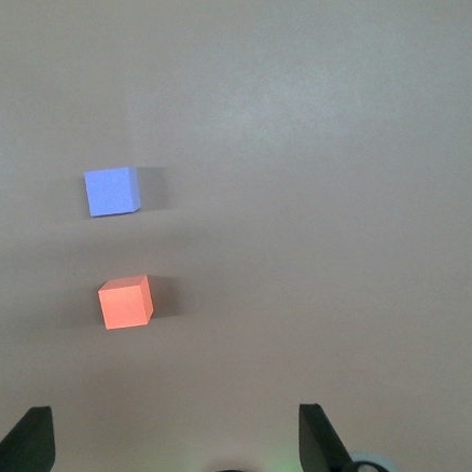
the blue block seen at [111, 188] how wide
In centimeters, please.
Looks like 6.8 cm.
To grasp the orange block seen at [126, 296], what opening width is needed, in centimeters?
The orange block seen at [126, 296]: about 7.4 cm.
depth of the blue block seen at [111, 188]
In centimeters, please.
The depth is 56.4 cm.
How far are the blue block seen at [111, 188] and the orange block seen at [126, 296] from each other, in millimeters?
Just about 155 mm.
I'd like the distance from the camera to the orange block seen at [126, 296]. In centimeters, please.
The orange block seen at [126, 296] sits about 60.1 cm away.
